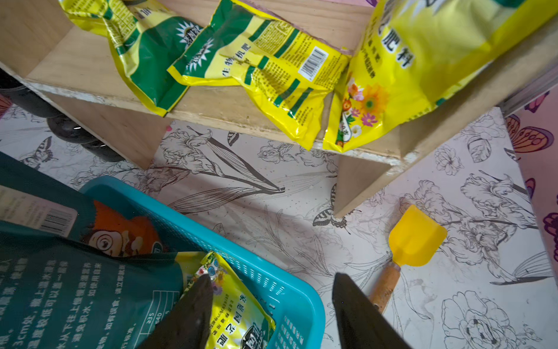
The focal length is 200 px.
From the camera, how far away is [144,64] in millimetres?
175

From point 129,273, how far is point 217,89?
0.190m

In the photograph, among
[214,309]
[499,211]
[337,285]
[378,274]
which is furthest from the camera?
[499,211]

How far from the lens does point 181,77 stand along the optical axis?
0.188 metres

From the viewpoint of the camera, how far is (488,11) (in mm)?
82

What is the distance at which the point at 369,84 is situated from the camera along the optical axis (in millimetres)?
149

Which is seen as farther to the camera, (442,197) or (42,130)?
(42,130)

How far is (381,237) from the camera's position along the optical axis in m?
0.358

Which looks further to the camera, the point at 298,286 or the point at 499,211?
the point at 499,211

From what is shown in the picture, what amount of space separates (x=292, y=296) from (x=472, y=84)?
255 mm

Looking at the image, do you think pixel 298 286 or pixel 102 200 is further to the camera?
pixel 102 200

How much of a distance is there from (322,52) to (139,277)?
281mm

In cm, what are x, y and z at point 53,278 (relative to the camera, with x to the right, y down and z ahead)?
(-17.5, 7.5, 15.1)

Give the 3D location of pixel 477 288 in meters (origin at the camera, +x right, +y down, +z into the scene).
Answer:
(0.319, 0.171, 0.331)

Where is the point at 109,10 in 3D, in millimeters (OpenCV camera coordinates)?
(-142, -128, 162)

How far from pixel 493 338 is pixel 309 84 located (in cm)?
43.9

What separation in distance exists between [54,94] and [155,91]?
150 mm

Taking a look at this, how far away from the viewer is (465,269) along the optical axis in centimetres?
34.1

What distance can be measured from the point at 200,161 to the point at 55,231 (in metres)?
0.233

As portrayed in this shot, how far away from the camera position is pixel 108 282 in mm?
178

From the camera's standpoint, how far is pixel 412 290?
32.7 cm

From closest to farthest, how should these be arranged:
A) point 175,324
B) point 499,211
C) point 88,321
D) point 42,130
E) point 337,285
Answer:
point 175,324
point 337,285
point 88,321
point 499,211
point 42,130

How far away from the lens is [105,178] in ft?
0.897
